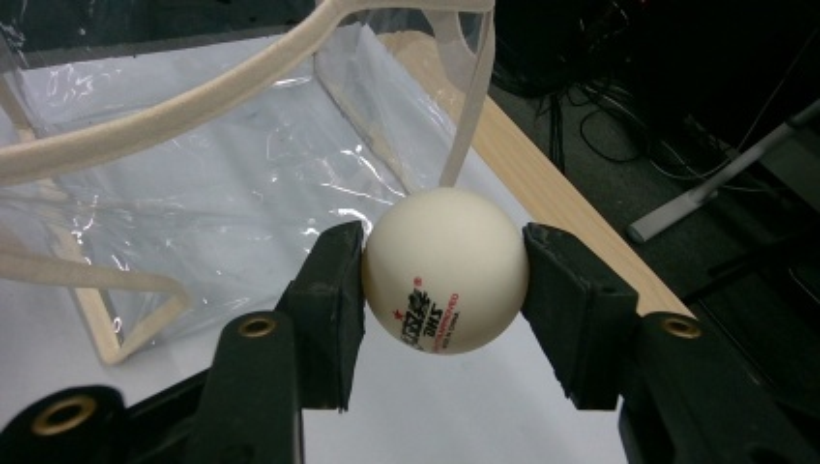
In the photo, is the bag at (x=200, y=149) right or left of the white ping-pong ball?
a) left b) right

a

Is the white ping-pong ball narrower than 0.02 m or not?
a) No b) Yes

a

What is the depth of the white ping-pong ball relative to the bag at (x=200, y=149), as seen from the camera: closer or farther?
a) farther b) closer

b

Moving the bag at (x=200, y=149) toward the white ping-pong ball: up or down, as seen in the picture?
a) down b) up

a

